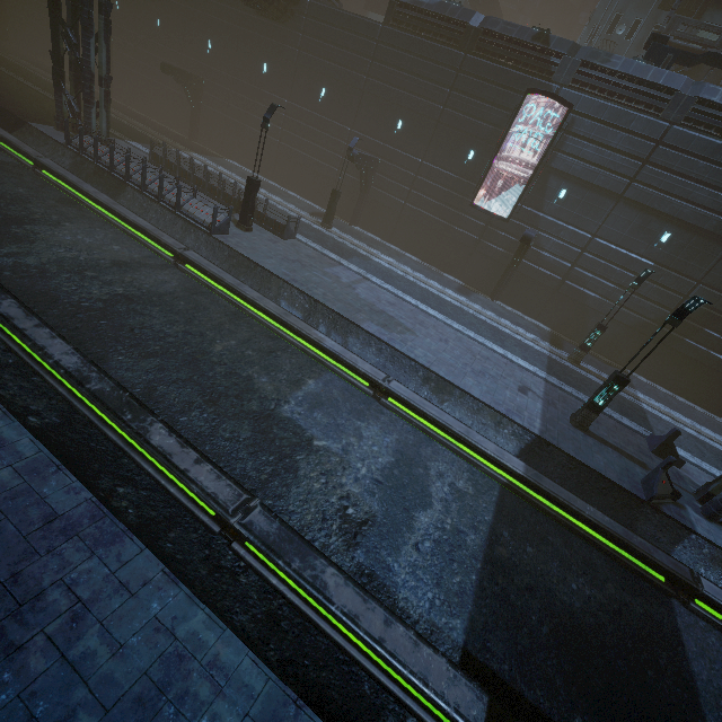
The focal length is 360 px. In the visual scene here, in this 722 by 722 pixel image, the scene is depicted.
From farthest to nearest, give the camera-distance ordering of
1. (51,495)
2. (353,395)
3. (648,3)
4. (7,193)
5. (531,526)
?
(648,3)
(7,193)
(353,395)
(531,526)
(51,495)

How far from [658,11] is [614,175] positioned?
1885 centimetres

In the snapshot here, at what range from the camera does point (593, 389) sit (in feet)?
58.2

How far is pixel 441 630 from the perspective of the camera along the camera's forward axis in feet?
23.0

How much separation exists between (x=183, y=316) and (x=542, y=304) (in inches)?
861

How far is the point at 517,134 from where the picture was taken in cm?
2189

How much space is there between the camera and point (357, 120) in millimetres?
25969

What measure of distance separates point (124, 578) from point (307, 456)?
4.75 meters

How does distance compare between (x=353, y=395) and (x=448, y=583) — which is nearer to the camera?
(x=448, y=583)

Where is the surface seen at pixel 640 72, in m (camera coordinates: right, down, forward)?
(14.63, -15.11, 18.92)

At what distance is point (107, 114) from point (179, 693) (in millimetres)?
26229

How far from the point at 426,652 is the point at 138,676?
4.19 m

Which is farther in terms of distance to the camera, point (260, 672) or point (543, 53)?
point (543, 53)

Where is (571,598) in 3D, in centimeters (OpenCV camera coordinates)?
(506, 571, 868)

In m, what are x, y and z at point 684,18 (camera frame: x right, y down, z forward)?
(22.28, -23.61, 24.89)

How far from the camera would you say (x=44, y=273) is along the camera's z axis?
11.5 m

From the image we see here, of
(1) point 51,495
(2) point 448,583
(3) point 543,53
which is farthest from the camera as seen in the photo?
(3) point 543,53

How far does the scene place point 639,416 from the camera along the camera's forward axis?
55.7ft

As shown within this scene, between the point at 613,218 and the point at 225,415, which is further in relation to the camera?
the point at 613,218

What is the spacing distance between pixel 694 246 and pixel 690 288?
2.26 m

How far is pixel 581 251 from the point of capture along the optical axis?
2227cm

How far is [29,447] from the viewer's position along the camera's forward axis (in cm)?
593

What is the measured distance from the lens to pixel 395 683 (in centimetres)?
586
